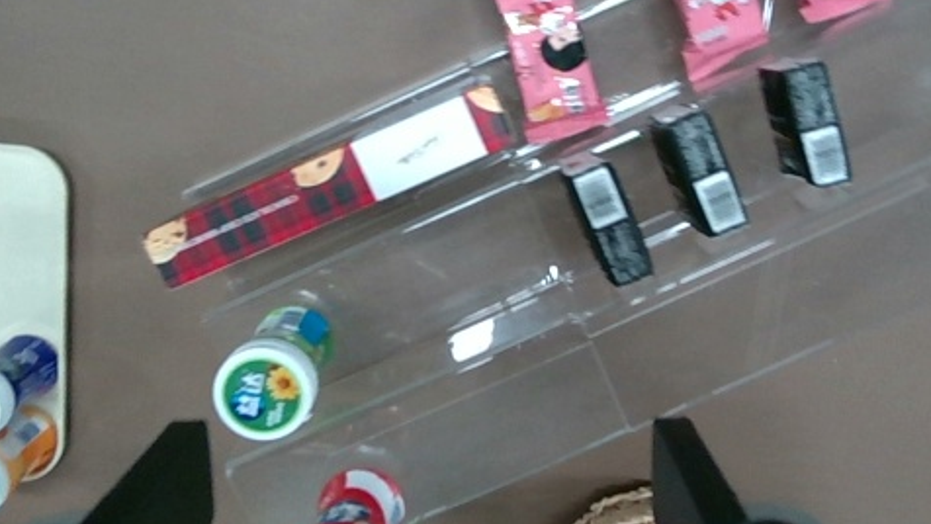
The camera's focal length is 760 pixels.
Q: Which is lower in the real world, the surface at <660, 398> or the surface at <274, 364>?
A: the surface at <660, 398>
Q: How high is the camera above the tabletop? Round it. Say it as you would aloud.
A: fifty-seven centimetres
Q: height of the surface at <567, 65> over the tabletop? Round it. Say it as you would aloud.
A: seven centimetres
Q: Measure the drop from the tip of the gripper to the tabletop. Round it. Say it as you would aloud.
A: forty-two centimetres
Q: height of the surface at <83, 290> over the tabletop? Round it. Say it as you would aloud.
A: zero centimetres
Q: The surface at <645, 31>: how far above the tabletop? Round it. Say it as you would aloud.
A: zero centimetres
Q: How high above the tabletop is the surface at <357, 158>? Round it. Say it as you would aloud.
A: eleven centimetres
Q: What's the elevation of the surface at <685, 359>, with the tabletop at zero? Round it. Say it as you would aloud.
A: two centimetres
